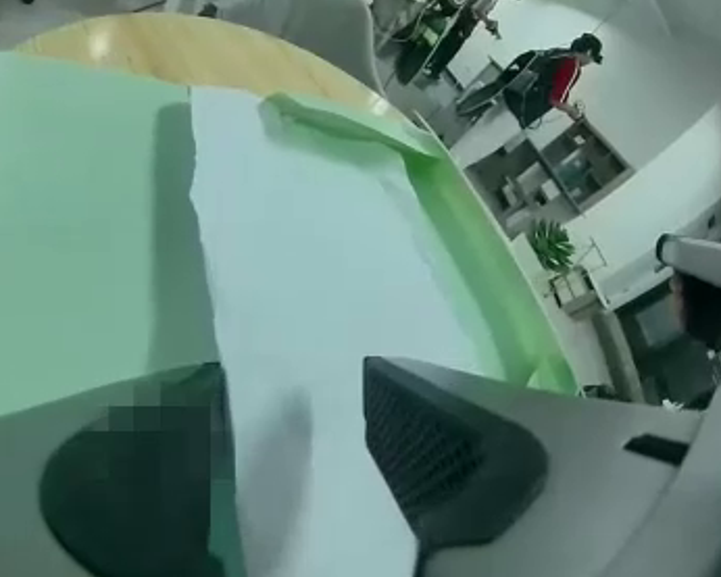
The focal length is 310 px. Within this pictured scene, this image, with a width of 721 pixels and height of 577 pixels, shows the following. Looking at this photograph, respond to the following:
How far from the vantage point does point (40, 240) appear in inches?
3.56

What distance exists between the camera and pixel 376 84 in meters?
0.713

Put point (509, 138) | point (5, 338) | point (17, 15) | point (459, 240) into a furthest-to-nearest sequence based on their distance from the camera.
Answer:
point (509, 138) → point (17, 15) → point (459, 240) → point (5, 338)

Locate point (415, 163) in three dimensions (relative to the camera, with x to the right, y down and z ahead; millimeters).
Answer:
(63, -130, 321)

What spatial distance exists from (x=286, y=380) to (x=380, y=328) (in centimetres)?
7.3

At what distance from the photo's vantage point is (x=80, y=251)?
0.336 feet

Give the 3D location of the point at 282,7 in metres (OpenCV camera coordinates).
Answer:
(-0.161, -0.685, 0.560)

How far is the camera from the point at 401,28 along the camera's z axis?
1140 millimetres

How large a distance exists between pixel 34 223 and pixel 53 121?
0.067 m

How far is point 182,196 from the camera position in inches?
5.77

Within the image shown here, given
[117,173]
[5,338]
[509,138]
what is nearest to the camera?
[5,338]

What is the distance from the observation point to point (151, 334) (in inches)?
4.59

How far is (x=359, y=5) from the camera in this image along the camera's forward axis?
615 millimetres

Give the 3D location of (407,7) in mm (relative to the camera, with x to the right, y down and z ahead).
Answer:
(278, -1205, 1063)

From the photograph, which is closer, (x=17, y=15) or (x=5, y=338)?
(x=5, y=338)

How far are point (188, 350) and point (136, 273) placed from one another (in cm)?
4.2

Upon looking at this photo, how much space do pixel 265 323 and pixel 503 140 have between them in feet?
10.067

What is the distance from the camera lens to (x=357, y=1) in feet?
1.992

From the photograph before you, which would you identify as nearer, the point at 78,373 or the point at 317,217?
the point at 78,373

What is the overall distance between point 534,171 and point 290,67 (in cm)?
381.2

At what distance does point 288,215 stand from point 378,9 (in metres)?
1.505

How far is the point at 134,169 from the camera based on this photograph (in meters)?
0.130

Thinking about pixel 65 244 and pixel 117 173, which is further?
pixel 117 173
